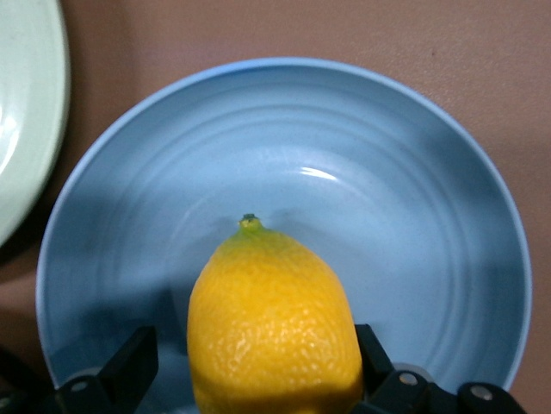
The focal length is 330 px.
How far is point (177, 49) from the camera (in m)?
0.140
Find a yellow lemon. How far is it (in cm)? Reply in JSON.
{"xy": [274, 328], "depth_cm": 9.5}
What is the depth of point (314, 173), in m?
0.139
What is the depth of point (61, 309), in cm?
13.0
